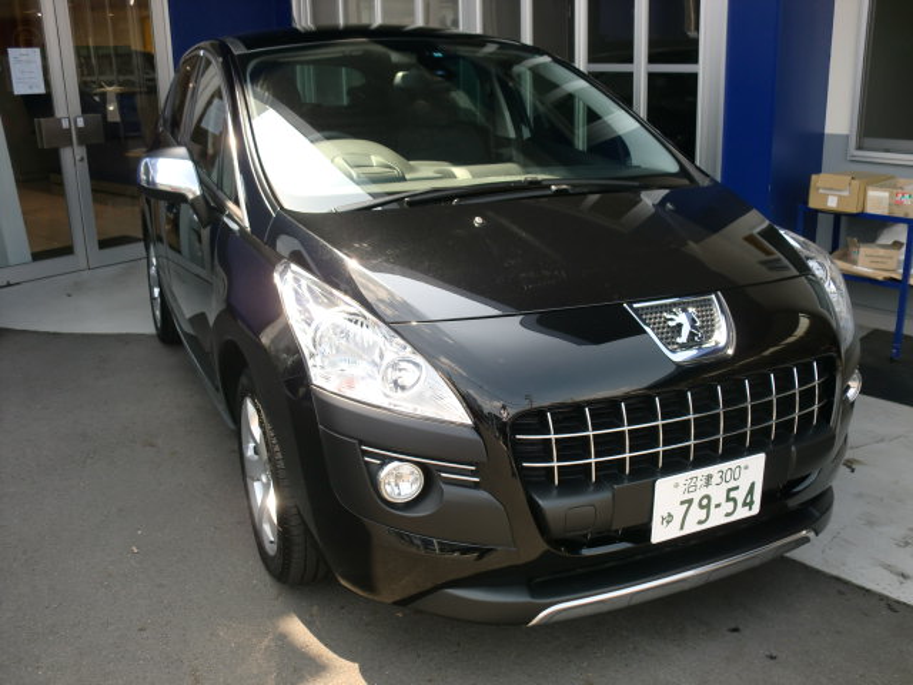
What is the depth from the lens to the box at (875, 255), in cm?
464.7
